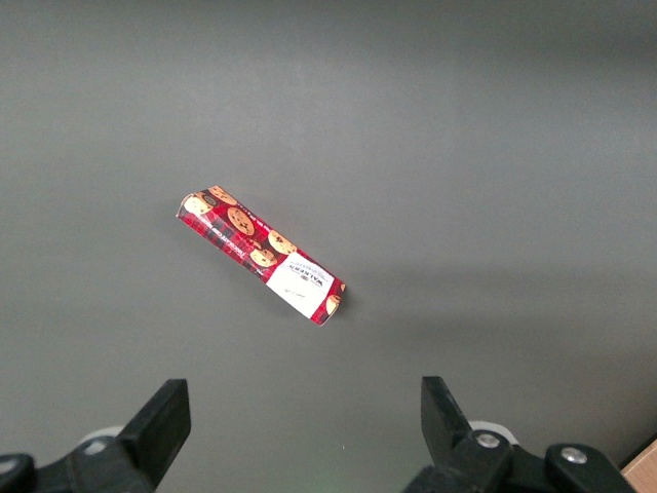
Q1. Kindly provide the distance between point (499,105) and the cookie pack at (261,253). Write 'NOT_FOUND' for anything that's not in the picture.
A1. 37.2 cm

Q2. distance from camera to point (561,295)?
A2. 58.7 cm

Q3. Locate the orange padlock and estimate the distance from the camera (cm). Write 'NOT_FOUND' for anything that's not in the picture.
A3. NOT_FOUND

